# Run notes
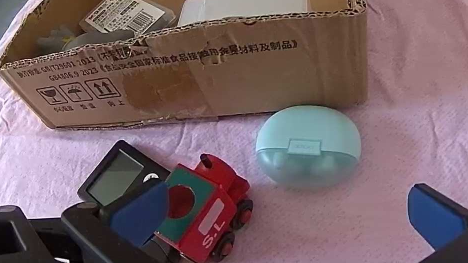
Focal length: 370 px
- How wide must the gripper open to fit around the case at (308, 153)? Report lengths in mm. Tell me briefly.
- It's about 59 millimeters across.
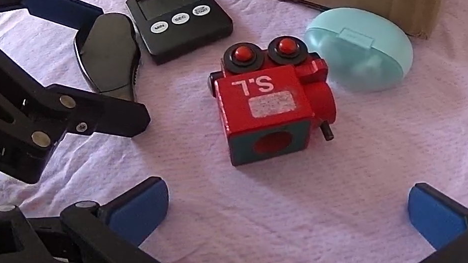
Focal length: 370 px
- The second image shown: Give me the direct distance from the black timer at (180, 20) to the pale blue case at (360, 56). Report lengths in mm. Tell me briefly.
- The distance is about 108 millimeters.
